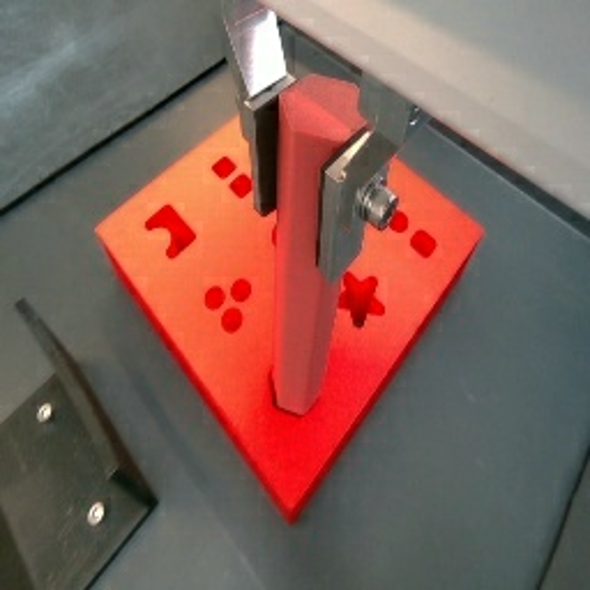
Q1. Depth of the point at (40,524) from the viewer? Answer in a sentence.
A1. The camera depth at the point at (40,524) is 241 mm.

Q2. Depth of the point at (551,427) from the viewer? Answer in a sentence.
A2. The z-distance from the camera to the point at (551,427) is 278 mm.

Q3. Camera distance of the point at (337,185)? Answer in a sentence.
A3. The camera is separated from the point at (337,185) by 112 mm.

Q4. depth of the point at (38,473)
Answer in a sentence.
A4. Measured from the camera, the point at (38,473) is 254 mm away.

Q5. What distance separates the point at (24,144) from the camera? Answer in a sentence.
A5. The point at (24,144) is at a depth of 369 mm.

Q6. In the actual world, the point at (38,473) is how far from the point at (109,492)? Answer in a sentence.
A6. A straight line from the point at (38,473) to the point at (109,492) would be 54 mm long.

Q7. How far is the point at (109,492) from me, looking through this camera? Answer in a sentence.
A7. The distance between the lens and the point at (109,492) is 250 mm.

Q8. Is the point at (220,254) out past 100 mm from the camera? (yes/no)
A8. yes

